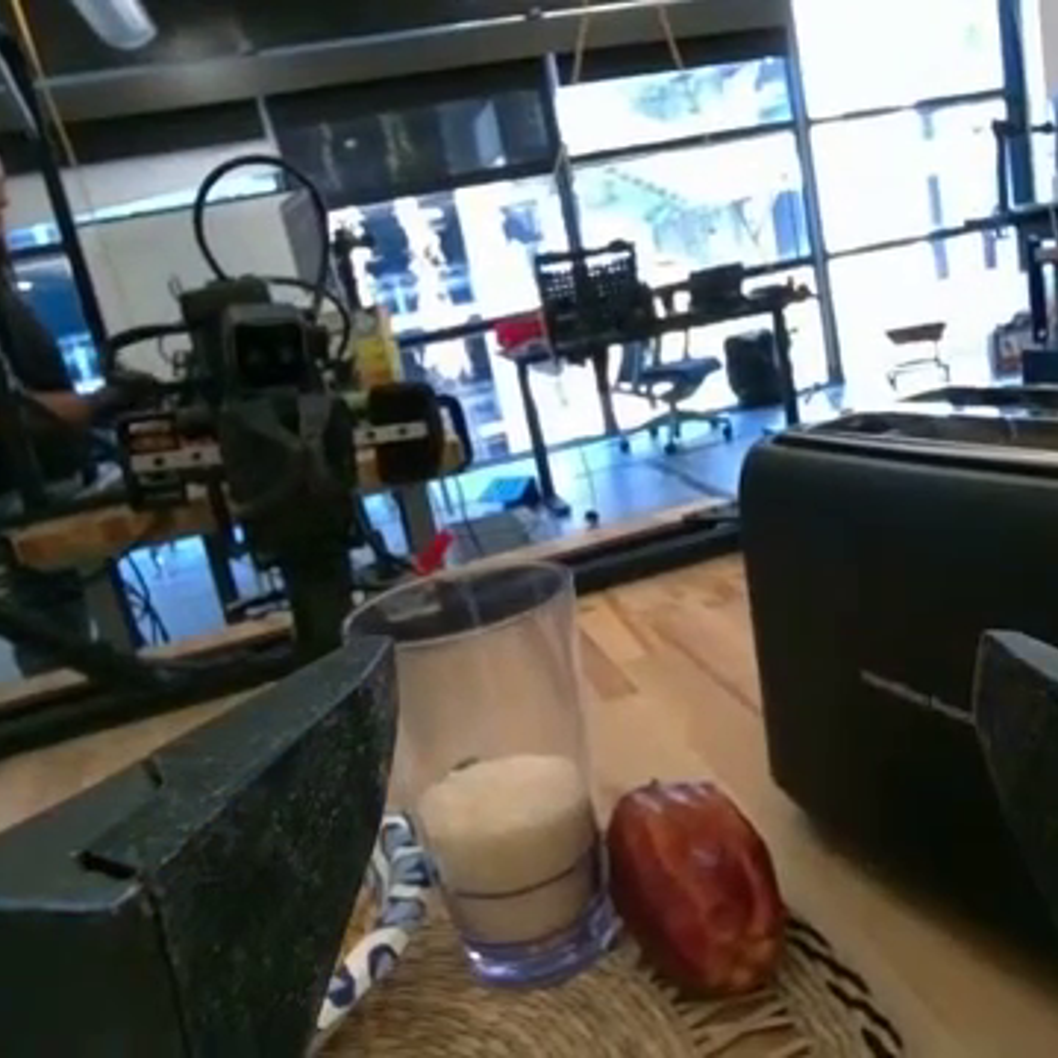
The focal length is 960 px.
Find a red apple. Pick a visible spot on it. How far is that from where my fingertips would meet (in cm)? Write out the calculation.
Where the fingertips would meet: pixel (709, 684), depth ≈ 10.9 cm
Red apple: pixel (692, 865), depth ≈ 32.7 cm
Ahead = object depth - fingertip depth = 32.7 - 10.9 = 21.8 cm
Right of the fingertips ≈ 1.5 cm
Down from the fingertips ≈ 10.0 cm
Distance = sqrt(ahead^2 + right^2 + down^2) = sqrt(21.8^2 + 1.5^2 + 10.0^2) = 24.0 cm
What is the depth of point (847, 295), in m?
4.452
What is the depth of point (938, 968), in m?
0.332
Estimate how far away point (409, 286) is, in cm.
419.8
